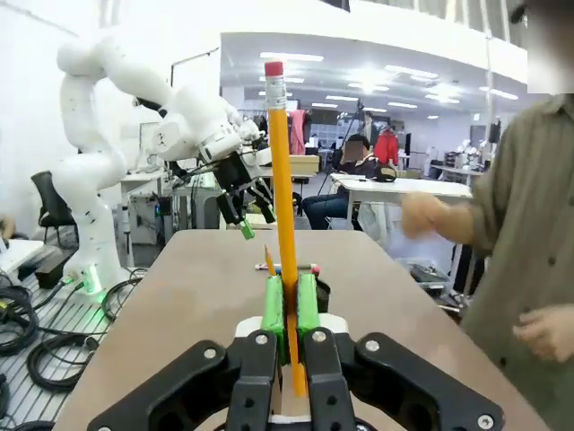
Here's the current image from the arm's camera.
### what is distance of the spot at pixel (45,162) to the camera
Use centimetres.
224.1 centimetres

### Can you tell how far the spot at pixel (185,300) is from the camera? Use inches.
22.3 inches

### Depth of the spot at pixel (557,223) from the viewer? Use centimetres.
37.9 centimetres

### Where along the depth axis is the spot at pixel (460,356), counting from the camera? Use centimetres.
41.9 centimetres

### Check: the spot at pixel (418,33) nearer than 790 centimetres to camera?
yep

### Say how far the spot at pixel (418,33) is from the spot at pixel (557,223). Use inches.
181.8 inches

